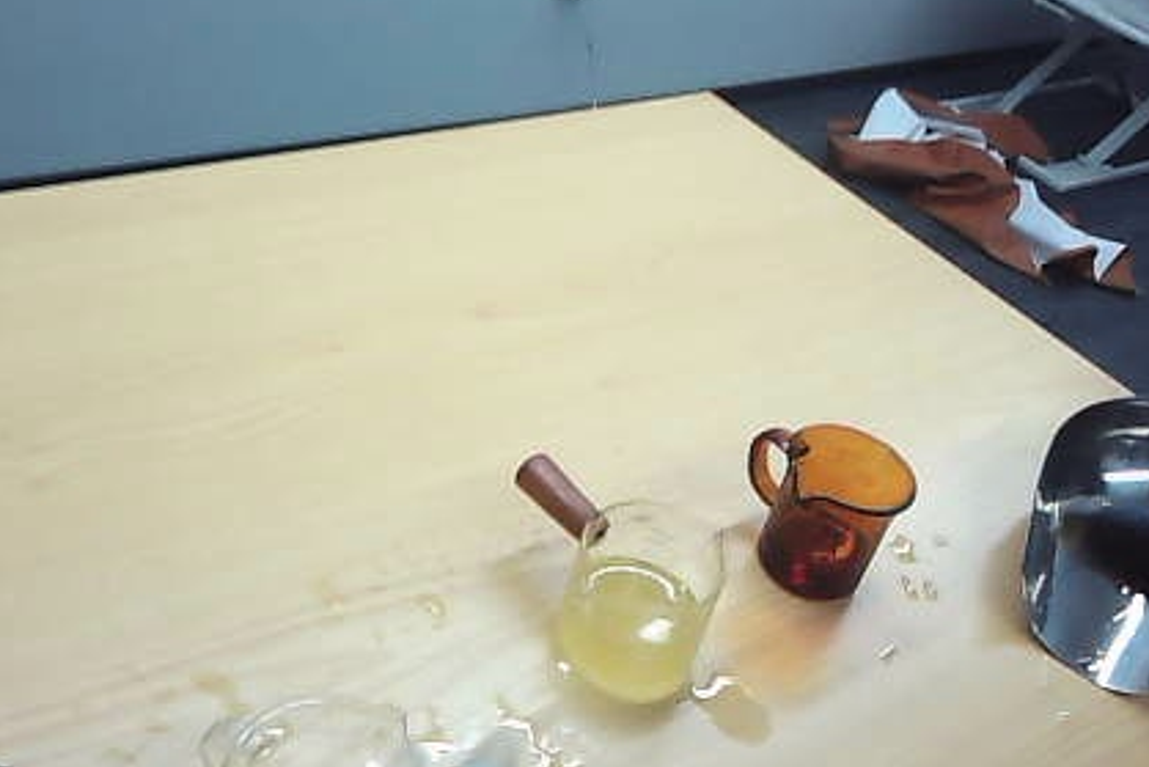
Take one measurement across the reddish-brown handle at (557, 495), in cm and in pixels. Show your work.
Real size ~ 3.9 cm
Edge pixels: (524, 462), (586, 524)
Size in the image = sqrt((586 - 524)**2 + (524 - 462)**2) = 88 px
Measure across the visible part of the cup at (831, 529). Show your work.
Real size ~ 7.9 cm
Edge pixels: (831, 424), (831, 597)
Size in the image = 597 - 424 = 173 px
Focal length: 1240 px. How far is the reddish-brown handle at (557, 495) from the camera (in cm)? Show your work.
Distance = focal length * real size / size in the image = 1240 * 3.9 / 88 = 55.0 cm
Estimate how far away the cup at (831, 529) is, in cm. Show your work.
Distance = focal length * real size / size in the image = 1240 * 7.9 / 173 = 56.6 cm
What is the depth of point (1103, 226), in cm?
265.2
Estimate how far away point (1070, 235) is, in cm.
245.4
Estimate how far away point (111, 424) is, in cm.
57.5
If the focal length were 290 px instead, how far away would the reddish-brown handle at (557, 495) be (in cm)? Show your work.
Distance = focal length * real size / size in the image = 290 * 3.9 / 88 = 12.9 cm
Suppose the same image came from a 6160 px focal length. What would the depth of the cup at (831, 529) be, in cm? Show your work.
Distance = focal length * real size / size in the image = 6160 * 7.9 / 173 = 281.3 cm
